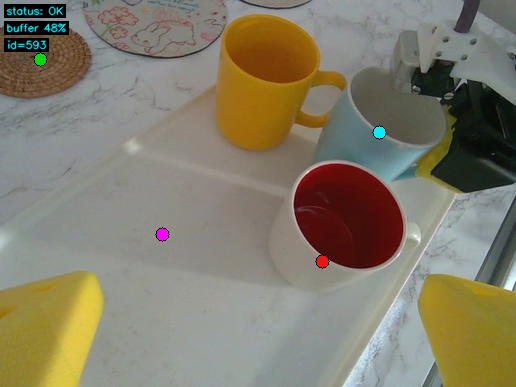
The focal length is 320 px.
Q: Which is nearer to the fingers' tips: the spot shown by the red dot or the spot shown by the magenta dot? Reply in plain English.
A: The nearer one: the spot shown by the red dot.
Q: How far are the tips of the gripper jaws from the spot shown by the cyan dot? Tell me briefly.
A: Roughly 0.165m.
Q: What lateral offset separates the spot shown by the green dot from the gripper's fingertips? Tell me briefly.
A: Approximately 0.231m left.
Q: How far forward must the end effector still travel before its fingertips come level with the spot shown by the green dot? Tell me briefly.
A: It's 0.278m.
